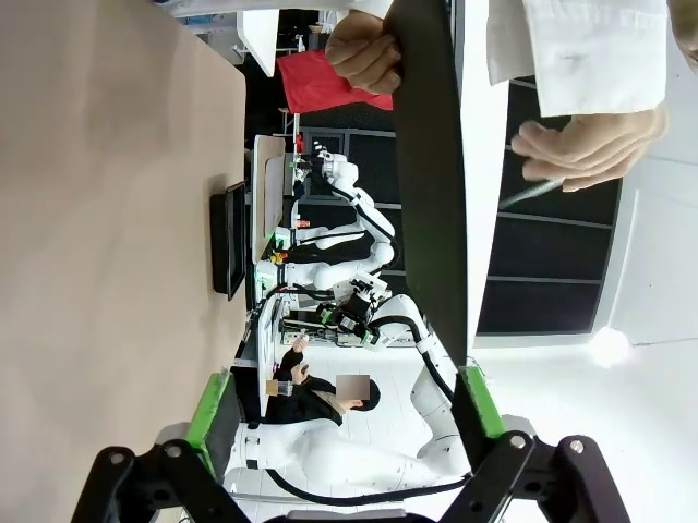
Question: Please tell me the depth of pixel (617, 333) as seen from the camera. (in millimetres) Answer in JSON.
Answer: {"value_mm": 2572}

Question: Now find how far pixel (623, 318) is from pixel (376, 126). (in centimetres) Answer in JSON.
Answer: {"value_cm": 433.1}

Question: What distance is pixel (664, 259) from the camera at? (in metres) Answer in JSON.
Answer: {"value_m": 3.836}

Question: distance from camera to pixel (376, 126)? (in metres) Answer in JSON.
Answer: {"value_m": 4.320}

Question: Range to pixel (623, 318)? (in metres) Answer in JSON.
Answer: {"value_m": 4.678}

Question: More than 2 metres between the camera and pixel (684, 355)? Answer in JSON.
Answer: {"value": true}

